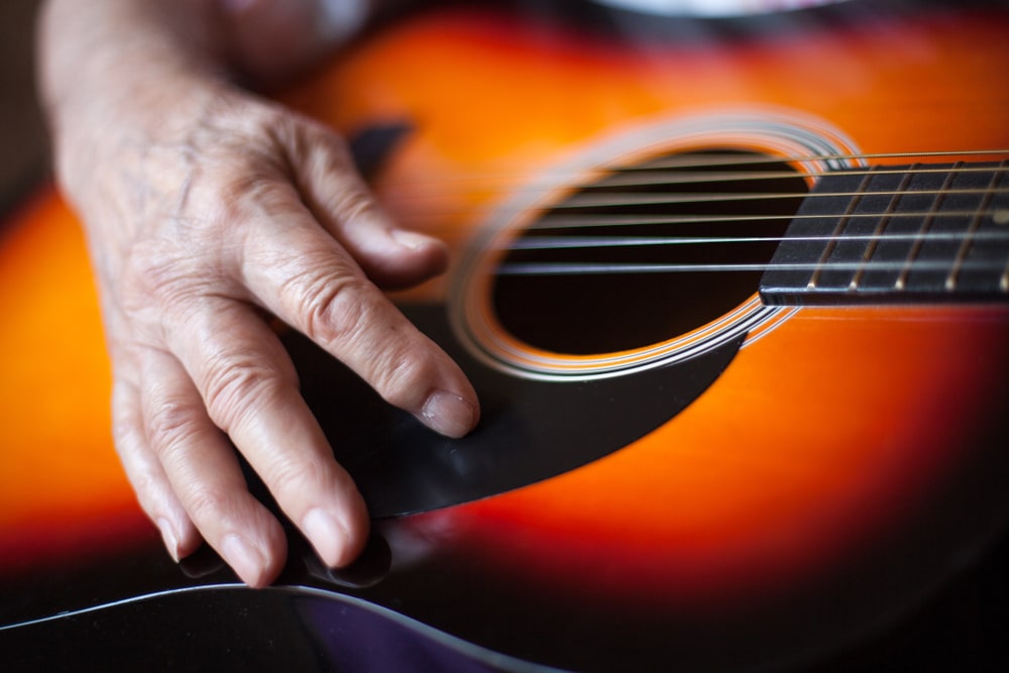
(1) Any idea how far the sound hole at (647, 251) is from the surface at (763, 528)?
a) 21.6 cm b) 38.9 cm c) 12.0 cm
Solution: c) 12.0 cm
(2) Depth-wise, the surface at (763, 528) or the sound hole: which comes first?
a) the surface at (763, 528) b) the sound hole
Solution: a) the surface at (763, 528)
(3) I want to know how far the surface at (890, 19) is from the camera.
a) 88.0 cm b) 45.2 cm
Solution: b) 45.2 cm
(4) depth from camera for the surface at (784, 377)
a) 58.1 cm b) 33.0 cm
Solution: b) 33.0 cm
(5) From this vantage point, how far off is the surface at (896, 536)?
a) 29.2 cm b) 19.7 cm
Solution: a) 29.2 cm
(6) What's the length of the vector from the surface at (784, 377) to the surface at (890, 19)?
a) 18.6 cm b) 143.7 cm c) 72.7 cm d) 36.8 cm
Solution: a) 18.6 cm
